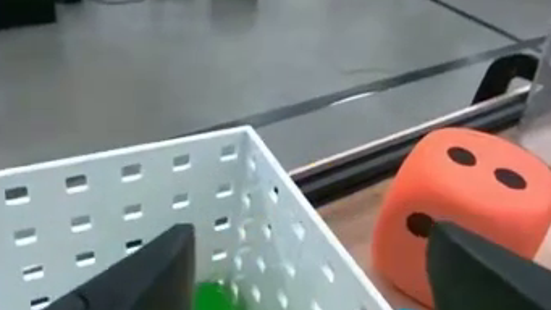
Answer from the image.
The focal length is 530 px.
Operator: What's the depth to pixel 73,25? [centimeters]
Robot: Approximately 239.9 centimeters.
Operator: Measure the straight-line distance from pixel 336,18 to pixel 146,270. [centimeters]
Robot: Straight line: 282.9 centimeters.
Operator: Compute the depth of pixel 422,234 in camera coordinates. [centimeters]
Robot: That's 28.3 centimeters.
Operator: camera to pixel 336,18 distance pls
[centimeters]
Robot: Around 278.8 centimeters.
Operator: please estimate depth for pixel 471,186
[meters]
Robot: It's 0.273 meters away.
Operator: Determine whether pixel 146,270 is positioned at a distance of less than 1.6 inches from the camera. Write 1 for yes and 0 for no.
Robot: 0
